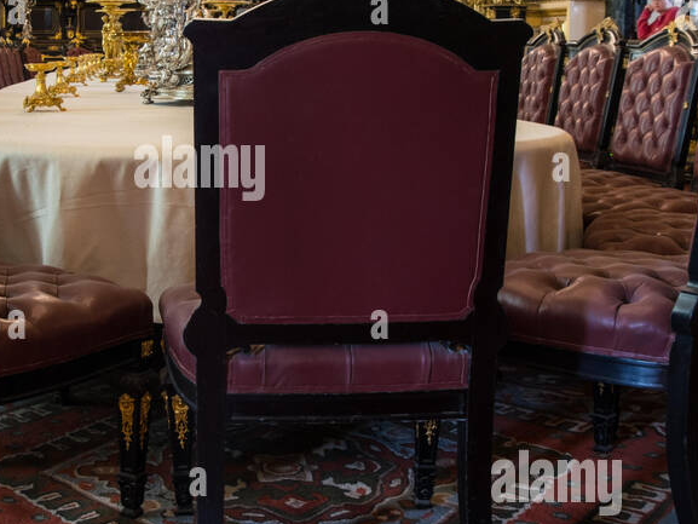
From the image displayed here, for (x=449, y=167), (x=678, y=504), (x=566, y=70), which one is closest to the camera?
(x=449, y=167)

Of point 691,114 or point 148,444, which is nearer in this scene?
point 148,444

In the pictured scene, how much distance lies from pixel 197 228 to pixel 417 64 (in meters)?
0.42

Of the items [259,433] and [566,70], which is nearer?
[259,433]

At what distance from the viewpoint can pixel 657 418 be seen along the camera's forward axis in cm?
298

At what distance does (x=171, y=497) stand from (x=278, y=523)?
25 cm

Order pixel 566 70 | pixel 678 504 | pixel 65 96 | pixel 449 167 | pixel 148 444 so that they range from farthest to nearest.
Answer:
pixel 566 70 → pixel 65 96 → pixel 148 444 → pixel 678 504 → pixel 449 167

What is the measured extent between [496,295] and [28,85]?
356cm

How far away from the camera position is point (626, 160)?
4.08 m

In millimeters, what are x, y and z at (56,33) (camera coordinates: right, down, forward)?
(-3810, -2986, 13698)

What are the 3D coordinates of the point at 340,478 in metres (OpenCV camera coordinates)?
(-0.02, 0.48, 2.45)

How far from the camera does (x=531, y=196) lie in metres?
2.68

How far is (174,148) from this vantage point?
91.6 inches

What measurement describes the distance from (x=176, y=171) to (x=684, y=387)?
107cm

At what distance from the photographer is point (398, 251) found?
1752mm

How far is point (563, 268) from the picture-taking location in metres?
2.41

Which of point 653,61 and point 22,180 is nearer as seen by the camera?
point 22,180

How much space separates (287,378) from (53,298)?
0.54 m

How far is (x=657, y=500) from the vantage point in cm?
240

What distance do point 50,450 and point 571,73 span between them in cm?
277

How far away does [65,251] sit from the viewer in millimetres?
2322

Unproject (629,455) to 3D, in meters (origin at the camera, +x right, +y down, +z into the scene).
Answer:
(0.65, 0.46, 2.70)

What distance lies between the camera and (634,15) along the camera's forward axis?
8909mm
